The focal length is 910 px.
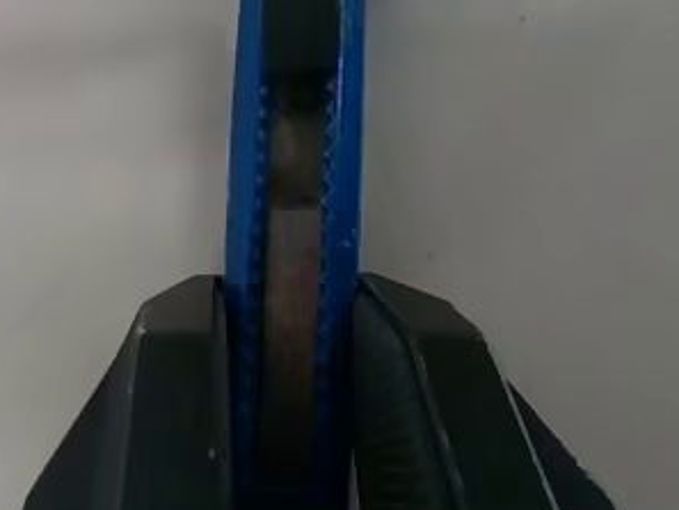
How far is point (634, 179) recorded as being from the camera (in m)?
0.104

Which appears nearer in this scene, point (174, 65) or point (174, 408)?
point (174, 408)

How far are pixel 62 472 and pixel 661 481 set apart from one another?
61 millimetres

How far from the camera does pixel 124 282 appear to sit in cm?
10.0

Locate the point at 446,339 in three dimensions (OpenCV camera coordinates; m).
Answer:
(0.009, 0.007, 0.079)

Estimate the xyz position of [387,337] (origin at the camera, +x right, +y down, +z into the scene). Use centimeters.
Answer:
(0.4, 0.7, 8.2)

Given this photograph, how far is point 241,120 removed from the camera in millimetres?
100

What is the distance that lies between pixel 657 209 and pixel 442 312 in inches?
1.27

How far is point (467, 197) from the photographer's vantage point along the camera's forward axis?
0.332ft

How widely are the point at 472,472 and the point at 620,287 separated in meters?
0.042

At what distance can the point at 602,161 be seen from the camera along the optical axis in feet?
0.341

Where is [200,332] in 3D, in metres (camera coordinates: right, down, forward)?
(-0.012, 0.007, 0.076)

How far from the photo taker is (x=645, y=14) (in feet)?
0.353

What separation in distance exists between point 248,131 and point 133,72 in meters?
0.019

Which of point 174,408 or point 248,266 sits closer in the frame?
point 174,408

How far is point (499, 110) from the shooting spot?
0.341 ft

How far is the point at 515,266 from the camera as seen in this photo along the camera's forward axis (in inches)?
3.93

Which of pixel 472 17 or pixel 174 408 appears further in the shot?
pixel 472 17

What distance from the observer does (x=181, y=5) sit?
109 mm

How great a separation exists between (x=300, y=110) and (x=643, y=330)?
0.142ft
